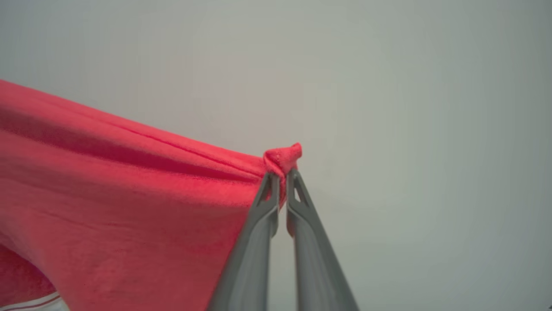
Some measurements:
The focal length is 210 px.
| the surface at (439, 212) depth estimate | 0.276 metres |
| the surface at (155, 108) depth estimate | 0.287 metres |
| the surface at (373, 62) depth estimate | 0.199 metres |
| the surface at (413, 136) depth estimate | 0.224 metres |
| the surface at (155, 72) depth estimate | 0.279 metres |
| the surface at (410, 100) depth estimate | 0.209 metres |
